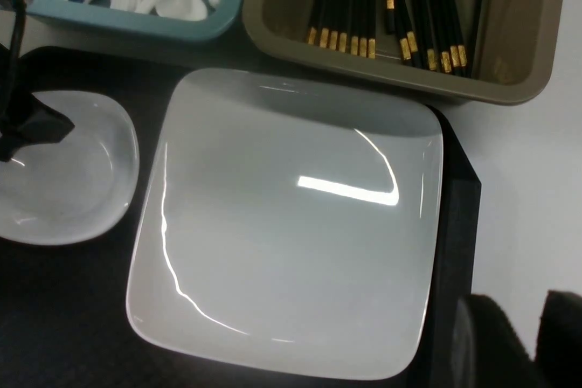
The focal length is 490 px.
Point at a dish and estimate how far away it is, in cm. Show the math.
Position in the image: (279, 282)
Endpoints: (145, 201), (434, 249)
Size in the image = sqrt((434 - 145)^2 + (249 - 201)^2) = 293 px
True size: about 23.2 cm
Distance = focal length * true size / size in the image = 490 * 23.2 / 293 = 38.8 cm
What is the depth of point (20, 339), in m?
0.379
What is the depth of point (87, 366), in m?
0.376
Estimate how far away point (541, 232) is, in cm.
42.6
